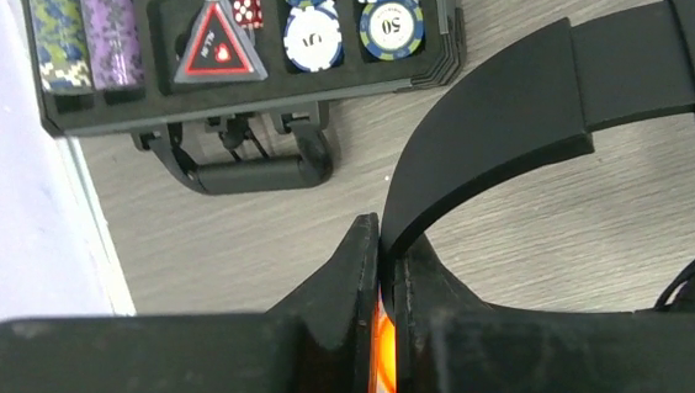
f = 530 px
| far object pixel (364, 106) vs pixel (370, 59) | pixel (364, 106) |
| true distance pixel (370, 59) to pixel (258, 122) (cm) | 12 |
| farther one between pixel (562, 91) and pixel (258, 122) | pixel (258, 122) |
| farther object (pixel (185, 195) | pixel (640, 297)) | pixel (185, 195) |
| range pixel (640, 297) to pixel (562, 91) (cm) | 29 |
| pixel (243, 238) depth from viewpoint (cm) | 44 |
